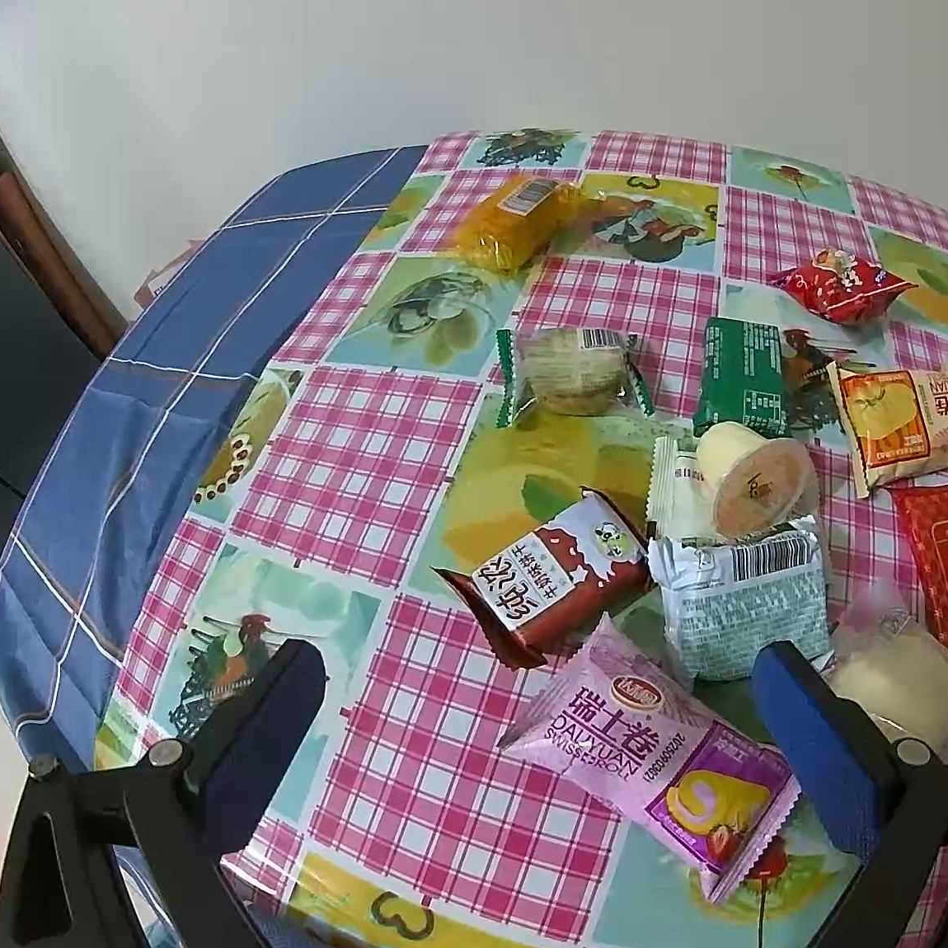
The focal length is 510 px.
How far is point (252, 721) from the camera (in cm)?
7.1
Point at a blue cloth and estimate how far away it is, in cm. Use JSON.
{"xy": [114, 485], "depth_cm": 28.6}
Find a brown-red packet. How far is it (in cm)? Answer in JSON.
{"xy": [545, 589], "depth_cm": 19.2}
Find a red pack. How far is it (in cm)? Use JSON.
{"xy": [842, 288], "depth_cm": 23.5}
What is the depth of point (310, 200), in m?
0.451
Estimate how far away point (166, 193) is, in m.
0.557
